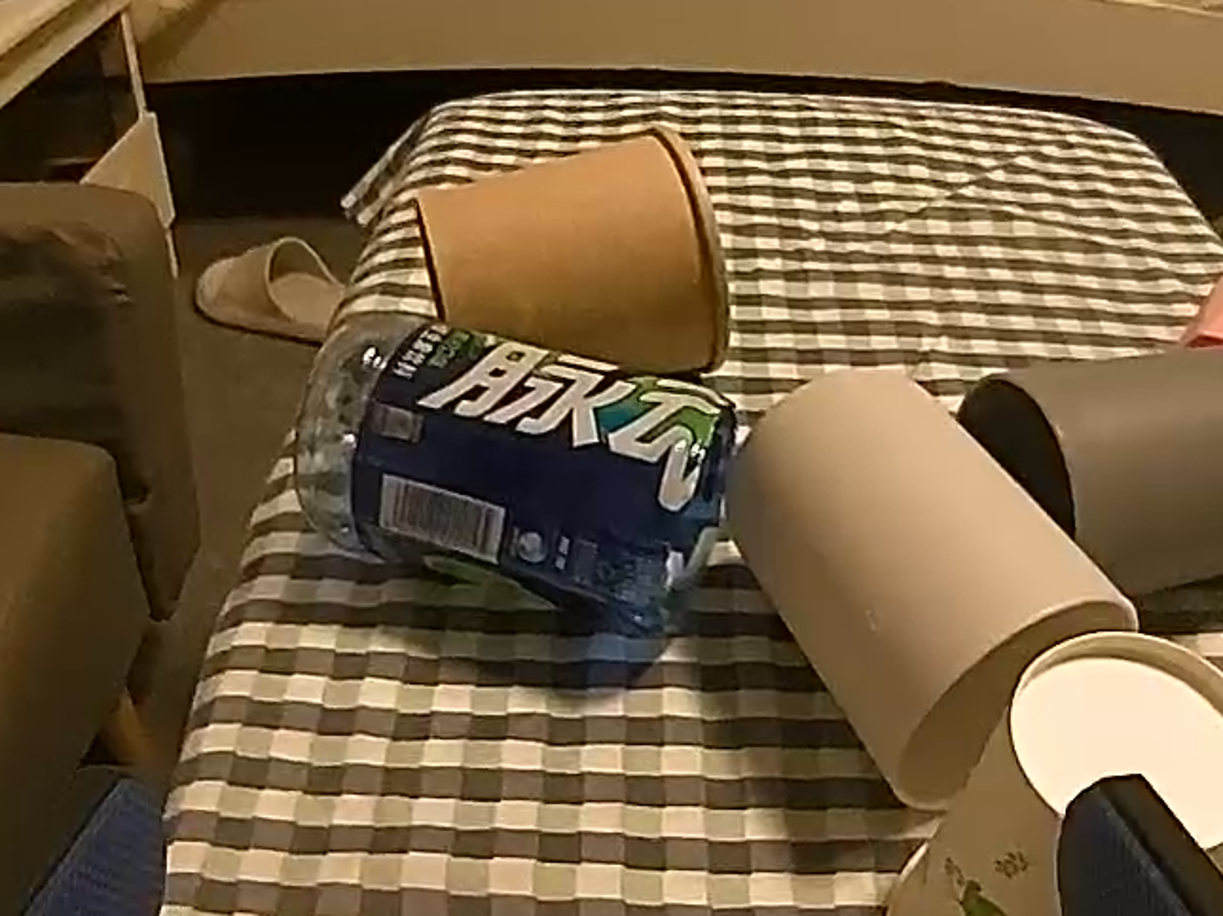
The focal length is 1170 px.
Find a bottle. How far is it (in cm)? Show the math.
Location: (446, 450)
Opposite edges: (480, 578), (543, 349)
Apparent size = sqrt((543 - 480)^2 + (578 - 349)^2) = 238 px
Physical size: about 6.2 cm
Depth = focal length * physical size / apparent size = 1170 * 6.2 / 238 = 30.5 cm
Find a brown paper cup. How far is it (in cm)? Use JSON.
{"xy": [594, 253], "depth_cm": 35.7}
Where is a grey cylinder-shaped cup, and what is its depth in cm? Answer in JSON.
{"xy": [1184, 467], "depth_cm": 29.0}
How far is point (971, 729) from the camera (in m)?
0.251
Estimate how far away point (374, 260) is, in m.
0.476
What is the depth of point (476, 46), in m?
1.327
